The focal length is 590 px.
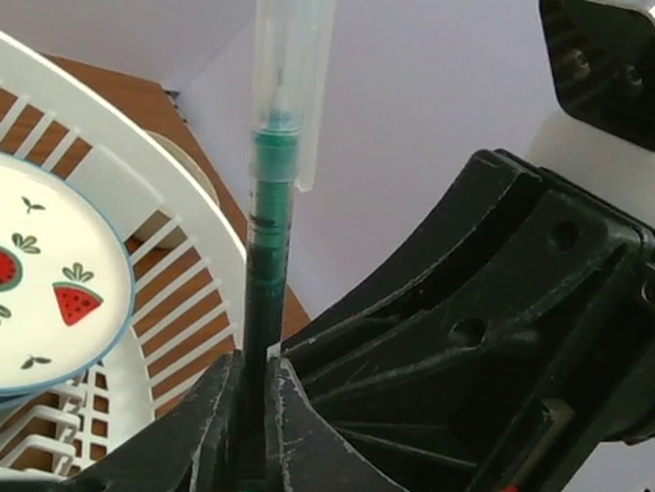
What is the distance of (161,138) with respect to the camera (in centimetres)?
71.3

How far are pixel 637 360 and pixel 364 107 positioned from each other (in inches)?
30.37

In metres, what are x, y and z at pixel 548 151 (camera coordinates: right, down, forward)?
(0.067, -0.029, 0.186)

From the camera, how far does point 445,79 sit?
83.6cm

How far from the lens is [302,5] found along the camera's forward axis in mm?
112

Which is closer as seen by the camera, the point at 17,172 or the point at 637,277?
the point at 637,277

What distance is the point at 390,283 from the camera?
0.562 feet

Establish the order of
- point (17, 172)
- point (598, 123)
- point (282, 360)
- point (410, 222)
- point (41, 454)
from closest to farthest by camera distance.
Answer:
point (282, 360), point (598, 123), point (41, 454), point (17, 172), point (410, 222)

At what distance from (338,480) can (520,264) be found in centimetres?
9.4

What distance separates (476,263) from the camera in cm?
17.2

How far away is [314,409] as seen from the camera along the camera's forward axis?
102 mm

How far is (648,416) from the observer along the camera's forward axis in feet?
0.603

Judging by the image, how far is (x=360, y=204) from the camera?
90.0cm

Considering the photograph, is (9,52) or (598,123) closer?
(598,123)

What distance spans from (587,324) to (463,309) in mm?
30

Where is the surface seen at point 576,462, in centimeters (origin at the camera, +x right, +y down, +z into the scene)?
(6.8, 5.9, 16.2)

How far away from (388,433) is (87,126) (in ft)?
1.299
